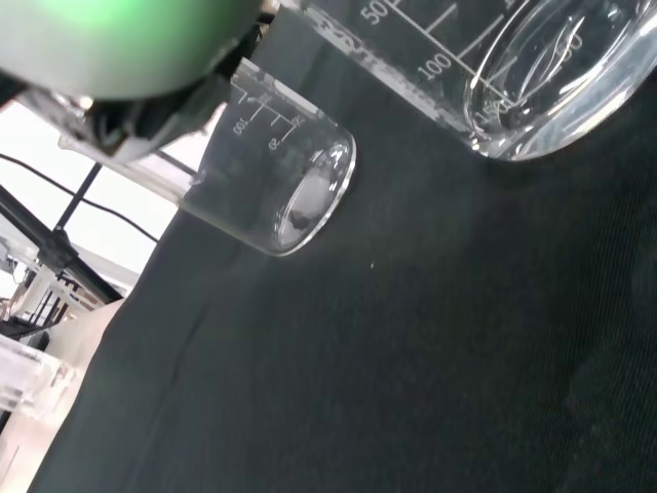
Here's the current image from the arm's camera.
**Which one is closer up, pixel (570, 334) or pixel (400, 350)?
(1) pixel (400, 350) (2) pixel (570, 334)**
(2)

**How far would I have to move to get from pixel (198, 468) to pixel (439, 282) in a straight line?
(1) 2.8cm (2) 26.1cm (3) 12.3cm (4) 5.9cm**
(3)

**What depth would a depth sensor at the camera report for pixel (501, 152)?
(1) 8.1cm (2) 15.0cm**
(2)

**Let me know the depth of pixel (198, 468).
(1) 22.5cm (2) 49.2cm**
(1)

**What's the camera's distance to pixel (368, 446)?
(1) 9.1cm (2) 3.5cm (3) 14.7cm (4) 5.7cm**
(3)

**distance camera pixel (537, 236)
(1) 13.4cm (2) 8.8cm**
(1)

